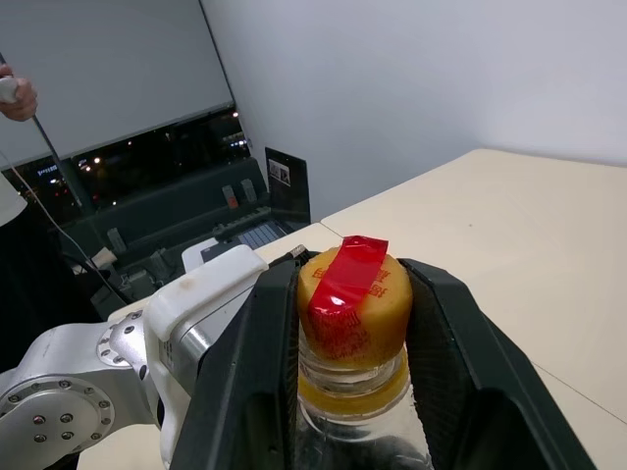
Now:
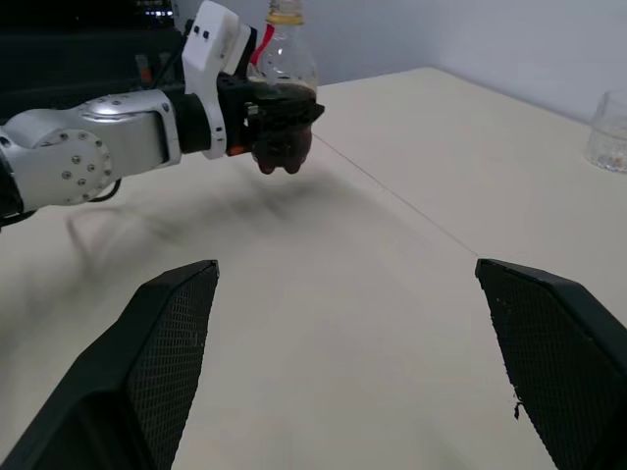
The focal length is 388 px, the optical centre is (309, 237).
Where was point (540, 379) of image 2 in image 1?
on the gripper
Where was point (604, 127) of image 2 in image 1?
out of view
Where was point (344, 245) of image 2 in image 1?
hidden
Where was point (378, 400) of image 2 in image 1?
out of view
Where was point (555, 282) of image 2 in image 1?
on the gripper
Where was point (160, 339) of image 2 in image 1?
on the gripper
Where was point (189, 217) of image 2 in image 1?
hidden
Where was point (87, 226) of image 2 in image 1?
hidden
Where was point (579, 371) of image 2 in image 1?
on the gripper
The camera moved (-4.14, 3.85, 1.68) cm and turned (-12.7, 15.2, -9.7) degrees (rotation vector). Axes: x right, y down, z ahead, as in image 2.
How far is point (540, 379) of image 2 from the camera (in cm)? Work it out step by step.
Match in image 1: it moves with the camera, so can't triangulate
Depth by eye ≈ 7.6 cm
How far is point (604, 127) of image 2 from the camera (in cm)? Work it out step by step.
Match in image 1: out of view, so can't triangulate
Depth by eye ≈ 50.0 cm
